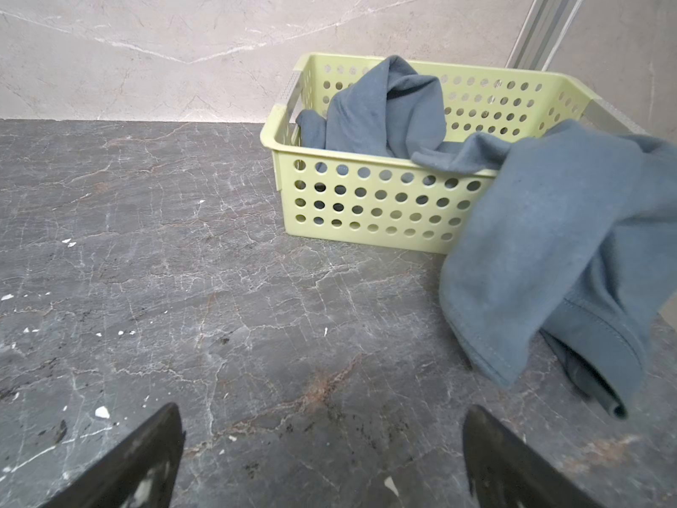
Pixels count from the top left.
Measured horizontally, which side edge of the photo is a longer distance from the cloth located at (600,217): left or right?
=> left
For a grab at the centre of this view, which way should the robot correct to get the cloth located at (600,217), right or left?
=> right
